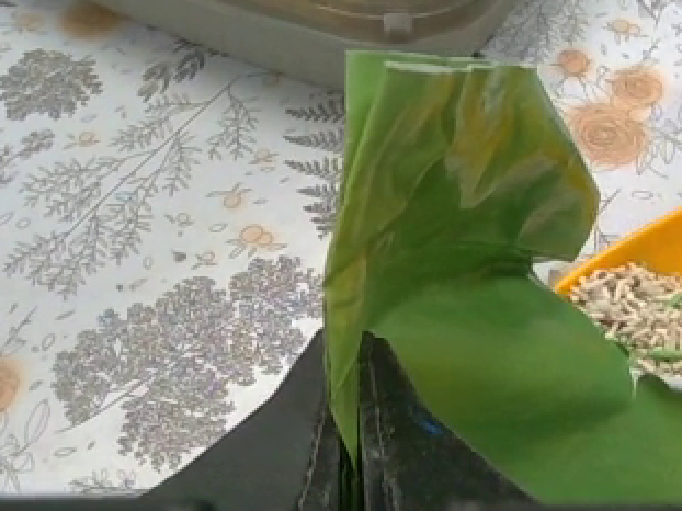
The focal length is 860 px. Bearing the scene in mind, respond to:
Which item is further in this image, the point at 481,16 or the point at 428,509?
the point at 481,16

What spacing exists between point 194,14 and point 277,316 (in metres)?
0.18

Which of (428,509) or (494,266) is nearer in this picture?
(428,509)

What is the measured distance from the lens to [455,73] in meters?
0.11

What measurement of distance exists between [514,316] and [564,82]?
1.095ft

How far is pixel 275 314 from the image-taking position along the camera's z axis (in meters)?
0.41

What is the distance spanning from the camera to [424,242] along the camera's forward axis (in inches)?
5.74

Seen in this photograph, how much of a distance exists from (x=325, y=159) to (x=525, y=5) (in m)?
0.17

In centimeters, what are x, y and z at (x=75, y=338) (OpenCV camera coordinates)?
(-12.3, 3.9, 40.4)

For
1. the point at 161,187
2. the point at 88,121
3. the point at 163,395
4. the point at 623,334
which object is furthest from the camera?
the point at 88,121

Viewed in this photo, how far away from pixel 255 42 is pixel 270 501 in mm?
419

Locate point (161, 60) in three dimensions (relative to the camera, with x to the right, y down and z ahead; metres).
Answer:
(-0.105, -0.115, 0.508)

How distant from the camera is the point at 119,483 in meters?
0.36

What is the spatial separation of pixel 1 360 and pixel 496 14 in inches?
11.89

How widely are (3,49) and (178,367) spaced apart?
9.96 inches

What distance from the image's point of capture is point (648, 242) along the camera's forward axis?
9.49 inches

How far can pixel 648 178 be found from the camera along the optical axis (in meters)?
0.44

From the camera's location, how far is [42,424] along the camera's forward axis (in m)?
0.38

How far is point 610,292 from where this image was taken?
232mm

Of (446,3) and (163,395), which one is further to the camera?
(446,3)

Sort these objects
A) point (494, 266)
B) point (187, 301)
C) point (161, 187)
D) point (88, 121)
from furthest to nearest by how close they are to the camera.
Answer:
1. point (88, 121)
2. point (161, 187)
3. point (187, 301)
4. point (494, 266)

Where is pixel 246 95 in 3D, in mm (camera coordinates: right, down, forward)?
(-53, -91, 488)

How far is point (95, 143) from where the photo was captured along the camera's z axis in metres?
0.47
